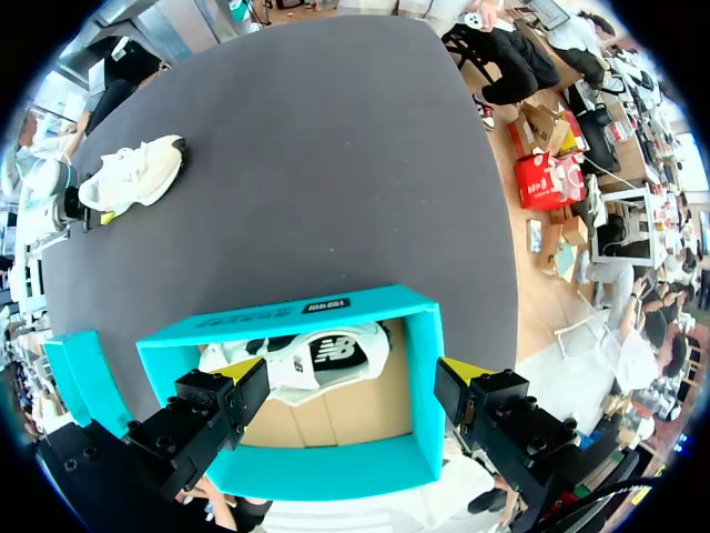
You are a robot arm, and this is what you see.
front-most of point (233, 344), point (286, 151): Point (233, 344)
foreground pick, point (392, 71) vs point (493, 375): Point (493, 375)
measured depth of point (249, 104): 12.4 in
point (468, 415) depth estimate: 2.7 in
